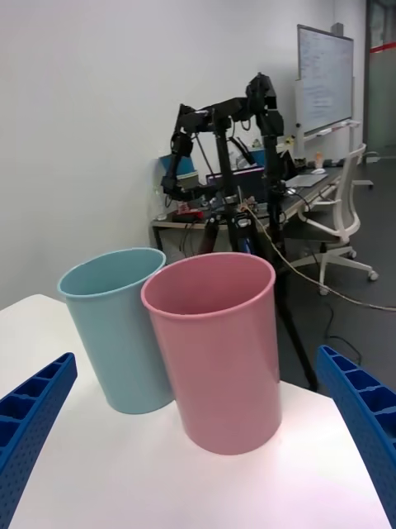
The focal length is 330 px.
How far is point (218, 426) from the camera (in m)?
0.398
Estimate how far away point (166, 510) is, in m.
0.370
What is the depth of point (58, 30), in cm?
147.3
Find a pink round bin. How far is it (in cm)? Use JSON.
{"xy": [216, 350], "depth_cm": 34.5}
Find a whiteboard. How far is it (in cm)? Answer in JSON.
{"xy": [318, 78], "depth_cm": 323.2}
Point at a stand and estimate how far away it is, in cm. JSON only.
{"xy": [223, 124], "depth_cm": 86.7}
